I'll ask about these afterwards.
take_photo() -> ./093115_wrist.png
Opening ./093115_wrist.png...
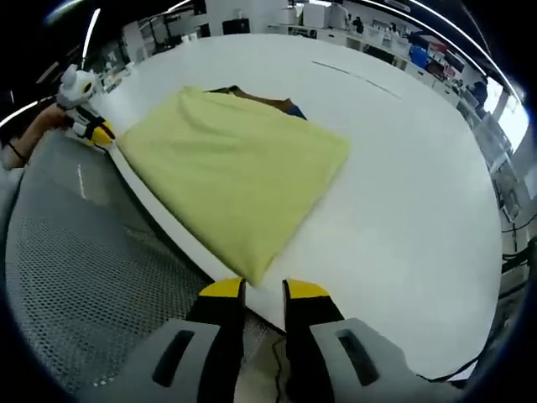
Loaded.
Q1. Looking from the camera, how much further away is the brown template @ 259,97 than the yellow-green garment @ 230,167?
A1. 3.7 inches

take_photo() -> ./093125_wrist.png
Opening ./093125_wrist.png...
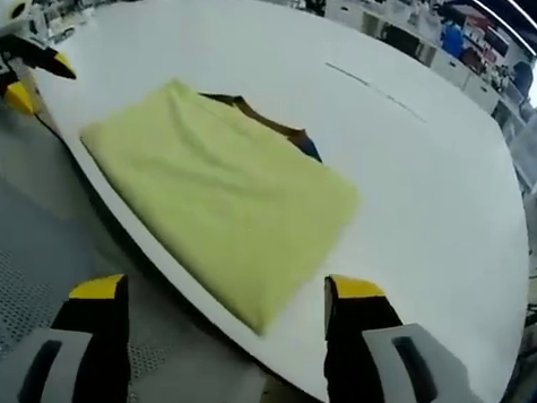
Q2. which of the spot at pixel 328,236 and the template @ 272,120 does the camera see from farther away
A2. the template @ 272,120

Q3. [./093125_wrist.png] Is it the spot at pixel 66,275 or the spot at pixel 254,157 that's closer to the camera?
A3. the spot at pixel 66,275

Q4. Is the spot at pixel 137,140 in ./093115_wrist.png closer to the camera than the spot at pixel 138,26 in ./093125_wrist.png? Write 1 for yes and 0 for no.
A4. 1

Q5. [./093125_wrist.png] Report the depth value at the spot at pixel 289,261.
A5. 9.0 inches

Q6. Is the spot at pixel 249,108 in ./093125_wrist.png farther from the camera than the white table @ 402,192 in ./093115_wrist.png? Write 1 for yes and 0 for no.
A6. 1

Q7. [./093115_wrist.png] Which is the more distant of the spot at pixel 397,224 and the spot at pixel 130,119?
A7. the spot at pixel 130,119

